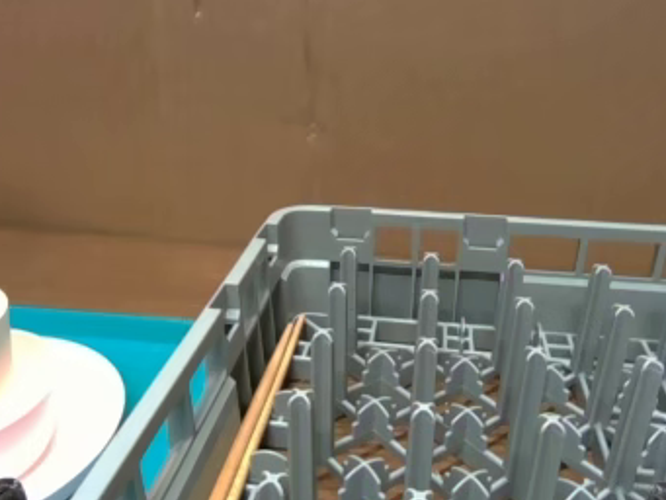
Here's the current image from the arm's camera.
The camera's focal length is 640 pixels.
<question>When you look at this photo, can you tell me which of the two, the spot at pixel <456, 366> or the spot at pixel <303, 98>, is positioned farther away from the camera that took it?</question>
<answer>The spot at pixel <303, 98> is further.</answer>
<question>Would the spot at pixel <518, 303> be farther from the viewpoint than the spot at pixel <362, 249>?</question>
<answer>no</answer>
<question>distance from camera to the spot at pixel <645, 489>? Roughly is fine.</question>
<answer>Looks like 319 mm.</answer>
<question>Identify the one closer to the camera: the spot at pixel <225, 229> or the spot at pixel <459, 241>.</question>
<answer>The spot at pixel <459, 241> is closer to the camera.</answer>
